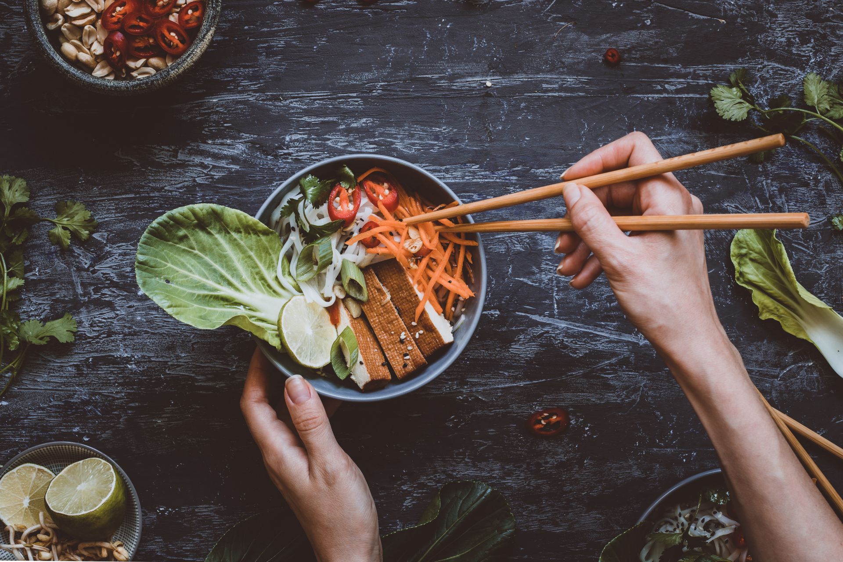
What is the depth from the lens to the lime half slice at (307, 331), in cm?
88.8
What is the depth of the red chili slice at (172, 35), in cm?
92.5
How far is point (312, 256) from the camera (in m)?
0.899
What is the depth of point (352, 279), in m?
0.905
